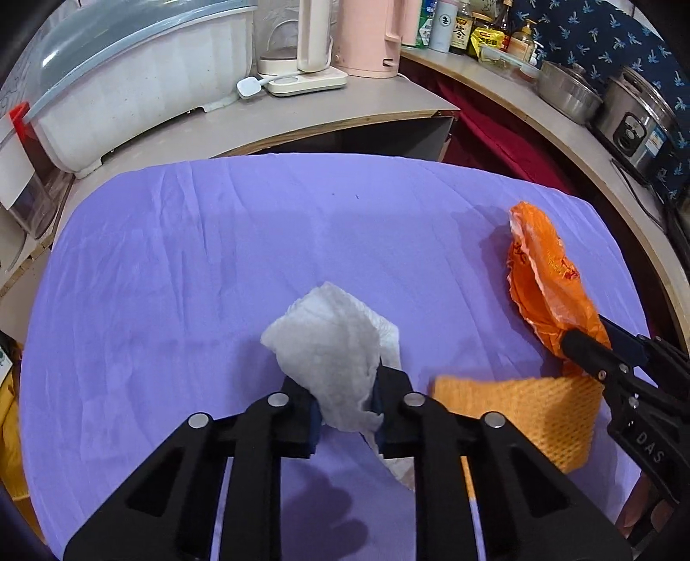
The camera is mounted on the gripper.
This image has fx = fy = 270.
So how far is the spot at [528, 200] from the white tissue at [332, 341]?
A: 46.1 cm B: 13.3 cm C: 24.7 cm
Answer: C
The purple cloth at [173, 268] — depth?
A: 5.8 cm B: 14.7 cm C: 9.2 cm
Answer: B
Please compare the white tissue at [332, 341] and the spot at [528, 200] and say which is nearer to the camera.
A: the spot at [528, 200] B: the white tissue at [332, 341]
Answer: B
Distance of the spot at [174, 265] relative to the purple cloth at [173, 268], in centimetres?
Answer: 0.2 cm.
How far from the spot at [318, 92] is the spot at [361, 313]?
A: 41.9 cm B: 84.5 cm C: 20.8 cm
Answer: A
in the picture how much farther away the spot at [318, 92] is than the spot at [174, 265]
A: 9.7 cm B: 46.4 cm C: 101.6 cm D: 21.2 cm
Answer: D
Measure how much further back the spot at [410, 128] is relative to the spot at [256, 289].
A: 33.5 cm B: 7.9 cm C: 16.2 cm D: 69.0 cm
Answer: A
